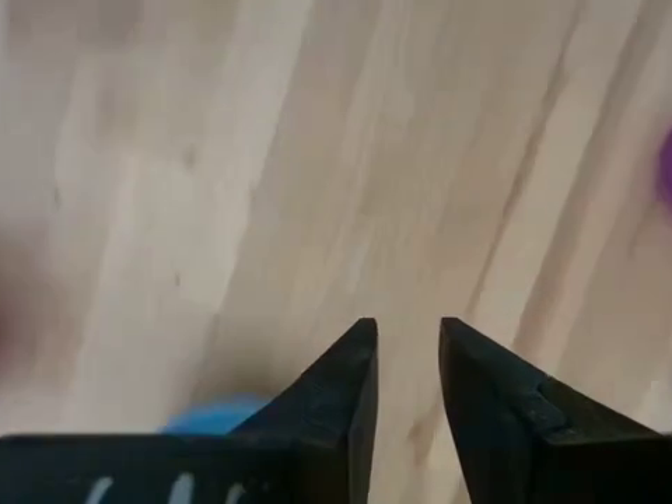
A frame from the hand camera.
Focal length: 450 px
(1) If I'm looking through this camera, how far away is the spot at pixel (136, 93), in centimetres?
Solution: about 33.1 cm
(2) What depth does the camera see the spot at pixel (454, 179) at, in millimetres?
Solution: about 350 mm
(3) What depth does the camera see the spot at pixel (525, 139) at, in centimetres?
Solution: about 34.7 cm
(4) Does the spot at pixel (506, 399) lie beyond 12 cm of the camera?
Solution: no
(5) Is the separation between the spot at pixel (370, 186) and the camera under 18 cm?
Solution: no
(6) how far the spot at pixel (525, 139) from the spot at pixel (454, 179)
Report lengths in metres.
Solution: about 0.066 m
